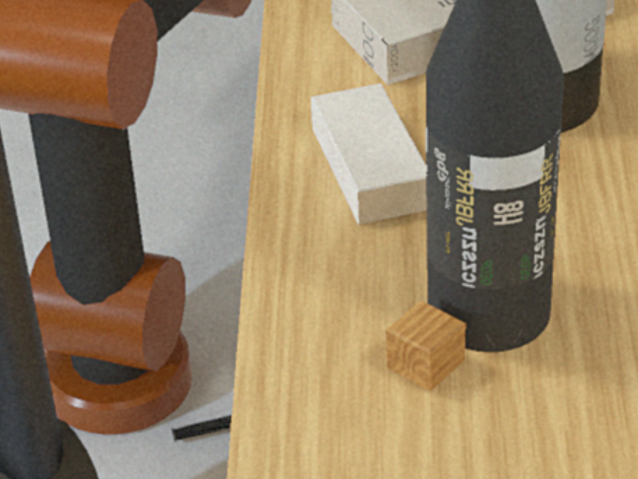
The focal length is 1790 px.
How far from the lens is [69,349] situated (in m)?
1.403

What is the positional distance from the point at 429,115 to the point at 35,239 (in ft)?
2.963

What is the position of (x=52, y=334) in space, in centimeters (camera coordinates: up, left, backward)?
(-7.3, 20.6, -139.3)

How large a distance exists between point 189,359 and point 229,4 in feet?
0.999

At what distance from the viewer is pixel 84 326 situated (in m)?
1.379

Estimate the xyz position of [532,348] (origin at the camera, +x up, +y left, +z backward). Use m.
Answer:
(-0.051, -0.101, -0.841)

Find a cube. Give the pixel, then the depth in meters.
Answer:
(425,345), 0.808 meters

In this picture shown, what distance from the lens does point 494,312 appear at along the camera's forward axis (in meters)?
0.824

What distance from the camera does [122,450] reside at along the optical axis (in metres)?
1.421

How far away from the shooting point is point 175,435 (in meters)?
1.415

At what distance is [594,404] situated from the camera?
31.94 inches

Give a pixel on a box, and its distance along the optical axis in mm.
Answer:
(370, 152), 927 mm

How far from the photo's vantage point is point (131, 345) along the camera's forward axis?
1.374m

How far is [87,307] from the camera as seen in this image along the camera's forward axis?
1376 millimetres

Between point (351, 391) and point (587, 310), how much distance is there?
12.5 cm
